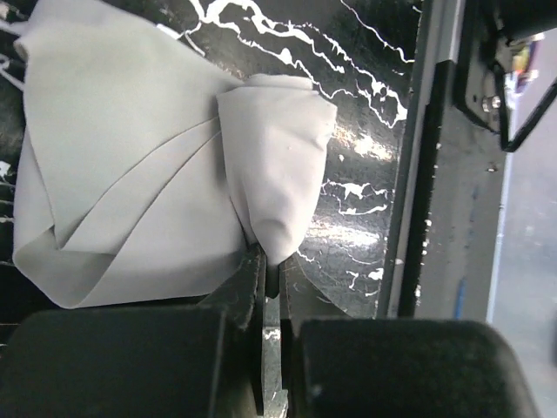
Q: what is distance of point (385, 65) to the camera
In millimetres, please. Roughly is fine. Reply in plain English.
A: 208mm, roughly.
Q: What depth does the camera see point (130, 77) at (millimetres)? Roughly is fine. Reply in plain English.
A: Approximately 113mm.
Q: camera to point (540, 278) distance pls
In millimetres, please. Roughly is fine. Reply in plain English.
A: Roughly 396mm.
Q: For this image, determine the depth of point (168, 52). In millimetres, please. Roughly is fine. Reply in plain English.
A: 120mm.
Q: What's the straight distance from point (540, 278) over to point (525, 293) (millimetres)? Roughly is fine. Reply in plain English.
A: Somewhere around 50mm.
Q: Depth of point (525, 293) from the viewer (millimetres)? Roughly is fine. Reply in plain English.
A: The camera is 367mm from point (525, 293).
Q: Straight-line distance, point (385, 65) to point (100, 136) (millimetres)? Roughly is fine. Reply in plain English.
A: 171mm
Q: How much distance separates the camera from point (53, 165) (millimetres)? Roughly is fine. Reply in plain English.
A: Point (53, 165) sits about 103mm away.
